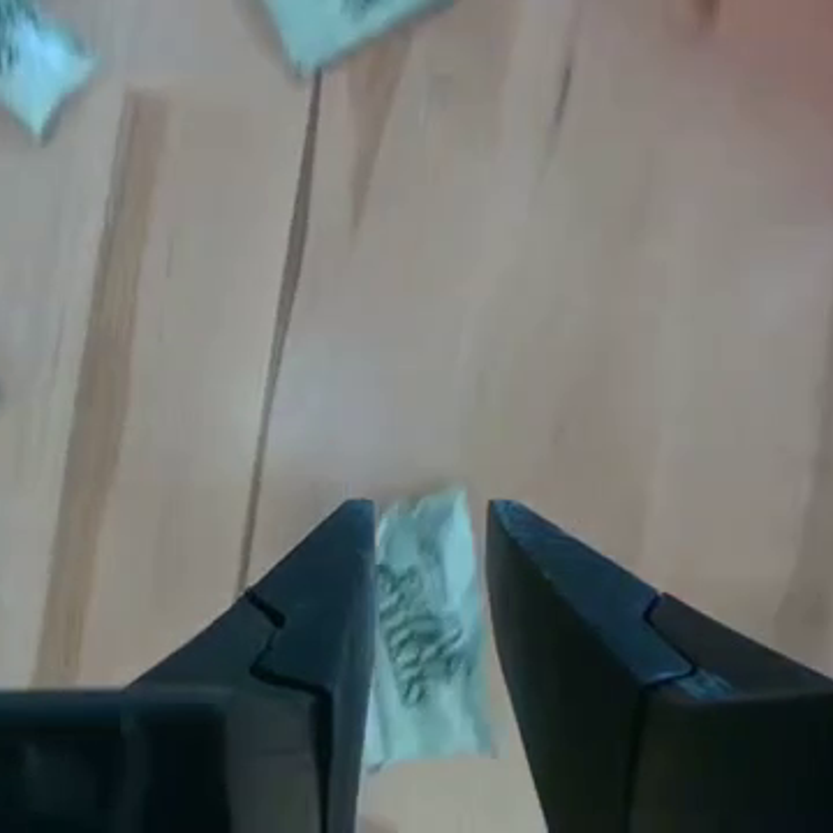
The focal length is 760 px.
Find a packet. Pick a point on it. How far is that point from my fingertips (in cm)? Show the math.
Where the fingertips would meet: at (447, 541), depth ≈ 10.9 cm
Packet: at (422, 625), depth ≈ 16.0 cm
Forward = object depth − fingertip depth = 16.0 − 10.9 = 5.1 cm
Right of the fingertips ≈ 0.0 cm
Down from the fingertips ≈ 2.7 cm
Straight-line distance = √(forward² + right² + down²) = √(5.1² + 0.0² + 2.7²) = 5.8 cm
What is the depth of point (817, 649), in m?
0.16
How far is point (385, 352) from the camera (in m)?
0.17
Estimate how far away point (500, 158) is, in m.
0.17
